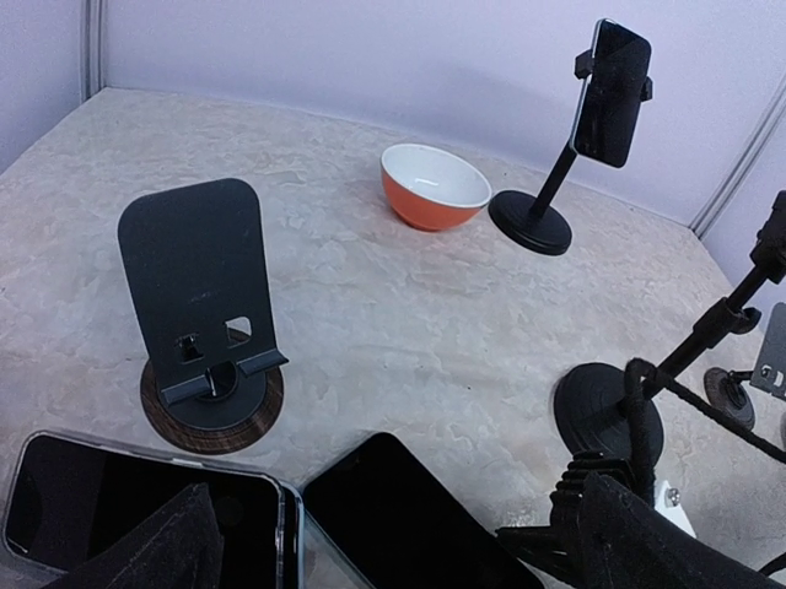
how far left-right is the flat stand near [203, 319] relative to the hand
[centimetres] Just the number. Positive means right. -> -9.3
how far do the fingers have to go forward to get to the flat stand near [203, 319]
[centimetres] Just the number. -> 10.8
